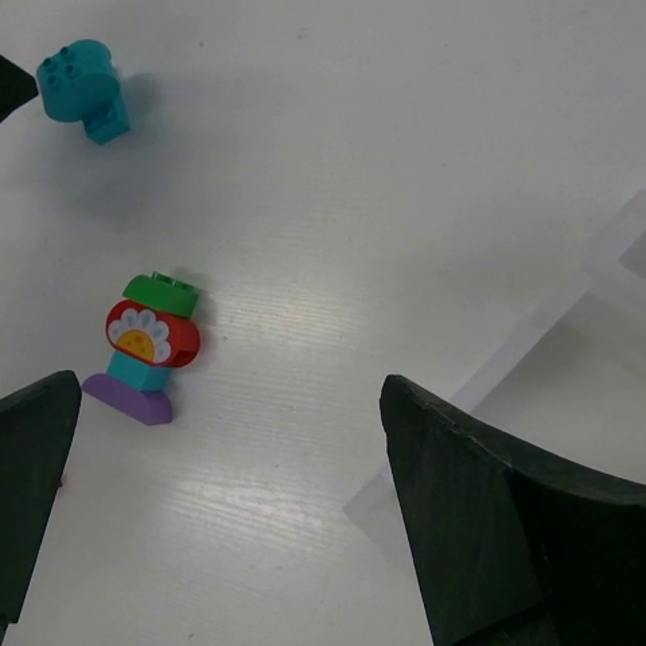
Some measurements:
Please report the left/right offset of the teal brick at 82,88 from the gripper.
left: 12 cm
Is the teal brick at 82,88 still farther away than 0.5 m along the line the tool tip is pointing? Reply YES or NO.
NO
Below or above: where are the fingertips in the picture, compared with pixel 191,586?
above
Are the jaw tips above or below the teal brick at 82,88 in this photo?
below
